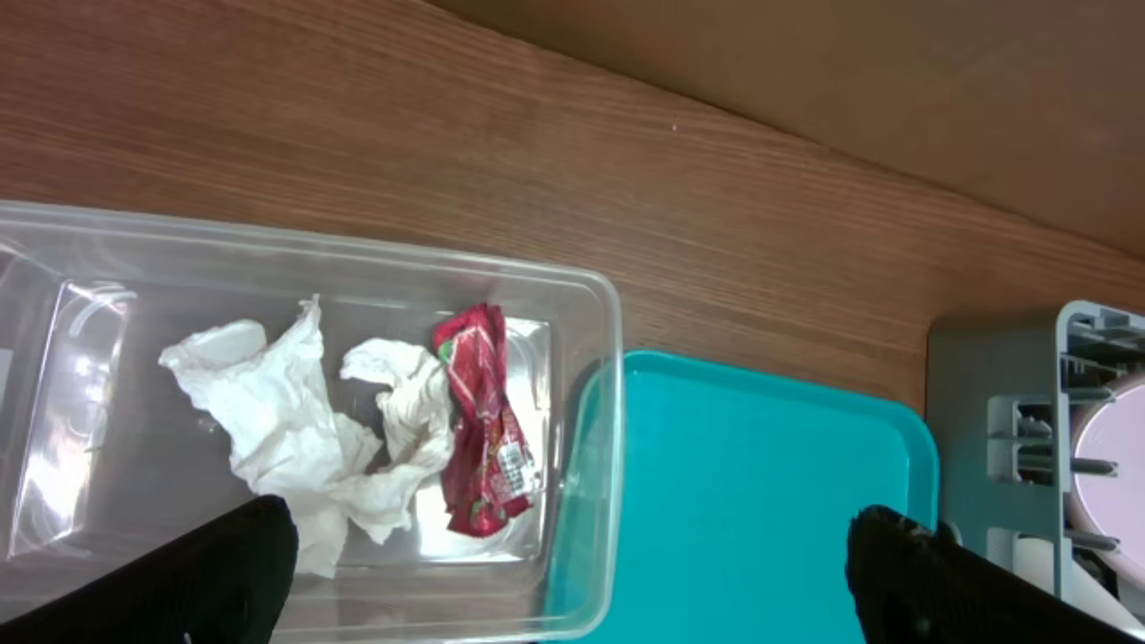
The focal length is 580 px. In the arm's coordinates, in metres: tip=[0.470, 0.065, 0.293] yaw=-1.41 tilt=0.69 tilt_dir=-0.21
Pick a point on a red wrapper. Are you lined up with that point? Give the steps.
Red wrapper: pixel (487, 476)
Where the gripper would land, going straight down: (447, 454)
Offset right in the image: about 0.024 m
Offset up in the image: about -0.013 m
Image right, in the arm's axes = (cos(yaw), sin(yaw)) = (cos(-1.41), sin(-1.41)) = (0.160, -0.987)
Image up, in the arm's axes = (-sin(yaw), cos(yaw)) = (0.987, 0.160)
Move = offset right * image right + offset up * image up = 0.024 * (0.160, -0.987) + (-0.013) * (0.987, 0.160) = (-0.009, -0.026) m
New position = tip + move = (0.470, 0.065) + (-0.009, -0.026) = (0.461, 0.039) m
Length of the move = sqrt((-0.009)^2 + (-0.026)^2) = 0.028 m
Lined up (within 0.02 m)? 0.028 >= 0.02, so no
